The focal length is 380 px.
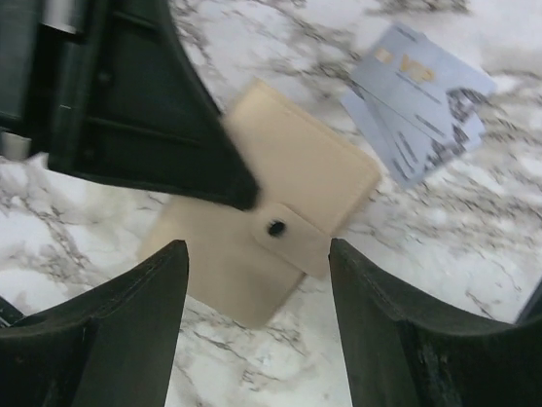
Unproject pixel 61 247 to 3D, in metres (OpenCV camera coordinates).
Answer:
(-0.195, 0.041, 0.355)

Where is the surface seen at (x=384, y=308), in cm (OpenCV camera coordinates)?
(2.4, 2.2, 8.1)

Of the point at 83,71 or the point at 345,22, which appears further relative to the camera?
the point at 345,22

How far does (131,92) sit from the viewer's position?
0.489ft

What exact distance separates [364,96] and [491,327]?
240 millimetres

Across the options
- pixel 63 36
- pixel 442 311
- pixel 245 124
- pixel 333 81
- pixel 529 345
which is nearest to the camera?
pixel 529 345

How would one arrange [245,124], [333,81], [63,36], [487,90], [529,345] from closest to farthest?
[529,345], [63,36], [245,124], [487,90], [333,81]

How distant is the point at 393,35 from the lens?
0.279m

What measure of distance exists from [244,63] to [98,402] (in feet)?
0.942

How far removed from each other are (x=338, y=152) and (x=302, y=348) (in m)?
0.165

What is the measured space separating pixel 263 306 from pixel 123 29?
0.465 ft

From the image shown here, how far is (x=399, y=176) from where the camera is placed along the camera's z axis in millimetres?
268

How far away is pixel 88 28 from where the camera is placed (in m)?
0.129

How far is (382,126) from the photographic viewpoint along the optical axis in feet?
0.901

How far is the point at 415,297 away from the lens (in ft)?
0.287

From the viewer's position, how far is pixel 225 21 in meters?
0.324

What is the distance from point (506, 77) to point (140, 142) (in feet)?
0.789

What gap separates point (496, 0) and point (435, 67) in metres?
0.060

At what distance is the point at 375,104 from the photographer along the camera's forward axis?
0.278 m

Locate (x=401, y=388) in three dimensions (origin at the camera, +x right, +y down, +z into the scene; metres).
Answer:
(0.023, 0.032, 0.066)

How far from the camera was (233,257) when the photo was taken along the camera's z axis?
191 mm

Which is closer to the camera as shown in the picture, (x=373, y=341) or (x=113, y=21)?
(x=373, y=341)
